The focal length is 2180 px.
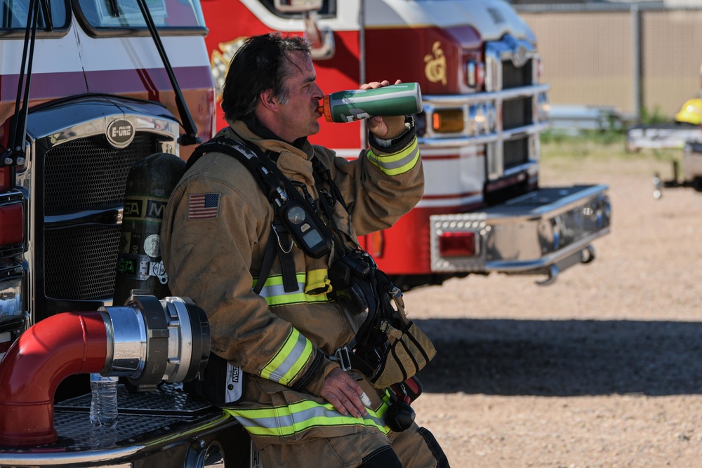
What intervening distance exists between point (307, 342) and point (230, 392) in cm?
31

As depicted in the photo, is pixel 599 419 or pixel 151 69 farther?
pixel 599 419

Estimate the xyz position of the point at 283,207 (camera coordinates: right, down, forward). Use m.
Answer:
(-0.21, -0.08, 6.60)

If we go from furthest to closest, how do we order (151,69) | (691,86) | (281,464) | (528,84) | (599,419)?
(691,86), (528,84), (599,419), (151,69), (281,464)

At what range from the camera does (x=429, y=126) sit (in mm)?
11594

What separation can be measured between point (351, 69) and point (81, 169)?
4669mm

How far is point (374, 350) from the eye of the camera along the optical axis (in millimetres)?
6828

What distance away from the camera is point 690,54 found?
39.6 m

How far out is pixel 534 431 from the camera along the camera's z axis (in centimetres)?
1067

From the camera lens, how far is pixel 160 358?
583 centimetres

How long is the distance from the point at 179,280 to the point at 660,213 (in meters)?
18.0

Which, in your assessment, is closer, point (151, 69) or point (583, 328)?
point (151, 69)

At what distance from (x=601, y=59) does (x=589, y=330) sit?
25.7m

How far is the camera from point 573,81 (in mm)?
41594

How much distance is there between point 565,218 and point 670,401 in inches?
49.9

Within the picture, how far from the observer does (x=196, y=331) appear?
5.90 metres

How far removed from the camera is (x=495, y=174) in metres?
12.4

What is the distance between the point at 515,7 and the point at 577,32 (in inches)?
58.1

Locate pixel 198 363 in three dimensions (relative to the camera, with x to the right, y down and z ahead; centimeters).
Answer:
(-42, 35, 595)

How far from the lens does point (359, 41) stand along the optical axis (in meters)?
11.6

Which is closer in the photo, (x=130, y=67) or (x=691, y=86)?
(x=130, y=67)

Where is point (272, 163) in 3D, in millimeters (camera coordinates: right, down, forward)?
(-246, -218, 6781)

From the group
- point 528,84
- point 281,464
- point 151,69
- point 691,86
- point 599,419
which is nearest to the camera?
point 281,464
